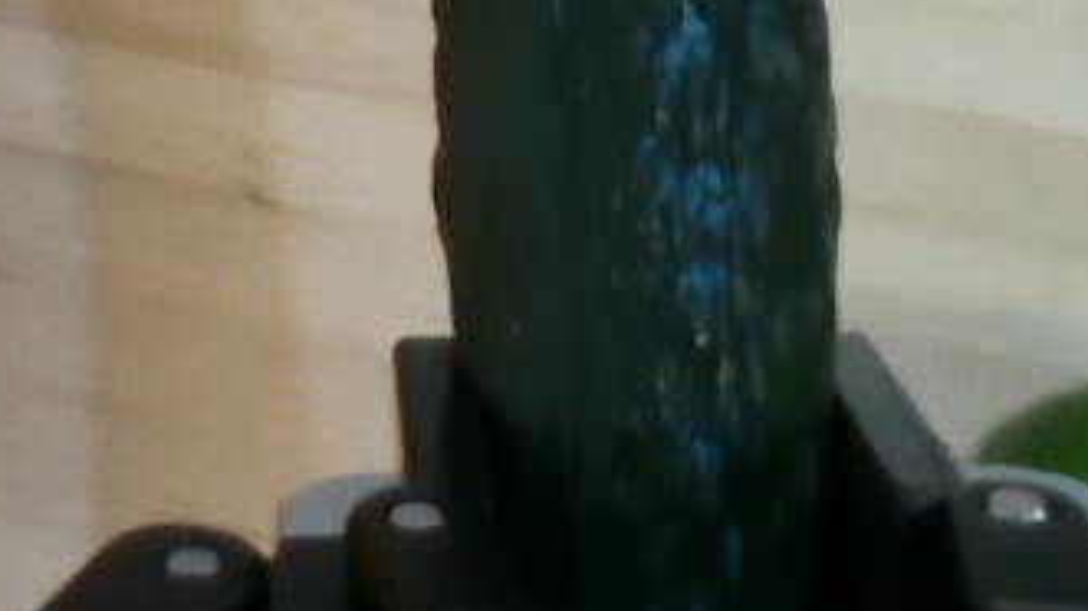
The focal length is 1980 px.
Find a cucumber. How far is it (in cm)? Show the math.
Pixel: (639, 179)
Edge pixels: (439, 38), (827, 32)
Size in pixels = √((827 − 439)² + (38 − 32)²) = 388 px
Actual size ≈ 3.1 cm
Distance = focal length × actual size ÷ size in pixels = 1980 × 3.1 ÷ 388 = 15.8 cm
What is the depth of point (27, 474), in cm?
34.5
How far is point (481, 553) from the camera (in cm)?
13.0
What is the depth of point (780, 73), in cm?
15.4
